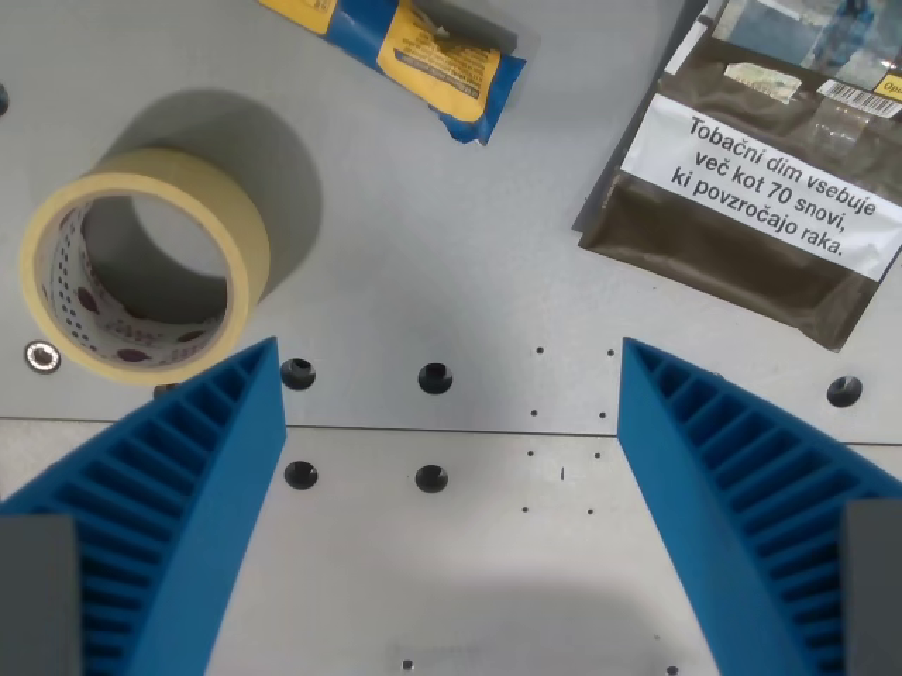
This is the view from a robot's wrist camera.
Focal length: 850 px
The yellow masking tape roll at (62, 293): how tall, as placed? It stands 2.1 inches high.
